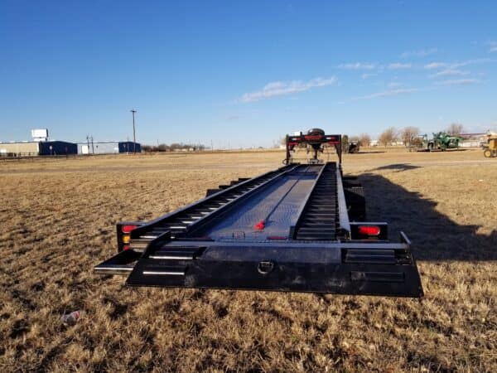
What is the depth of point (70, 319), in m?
3.258
